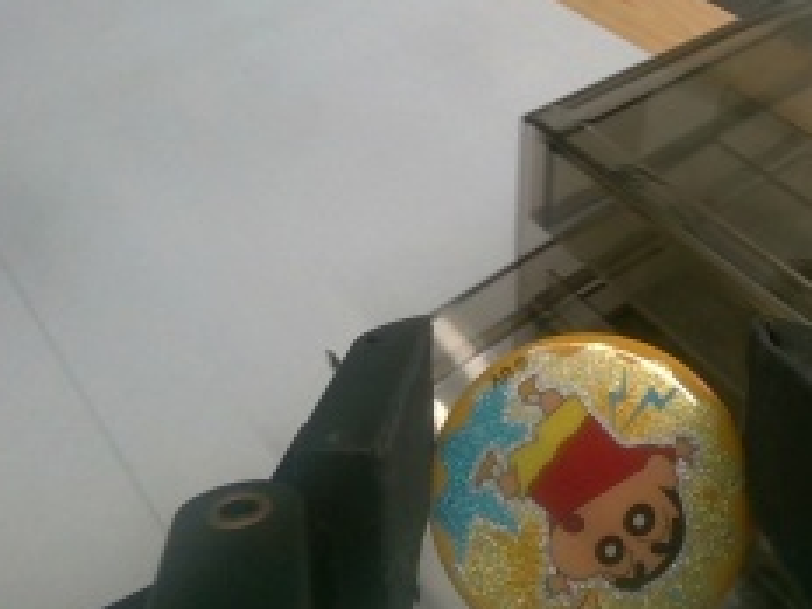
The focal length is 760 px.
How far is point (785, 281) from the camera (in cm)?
14.7
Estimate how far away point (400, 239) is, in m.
0.30
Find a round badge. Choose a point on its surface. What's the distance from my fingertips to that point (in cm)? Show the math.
Where the fingertips would meet: at (583, 379), depth ≈ 11.2 cm
Round badge: at (589, 488), depth ≈ 8.4 cm
Forward = object depth - fingertip depth = 8.4 - 11.2 = -2.8 cm
Right of the fingertips ≈ -0.2 cm
Down from the fingertips ≈ 1.0 cm
Straight-line distance = √(forward² + right² + down²) = √((-2.8)² + (-0.2)² + 1.0²) = 3.0 cm
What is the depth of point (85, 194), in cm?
31.0
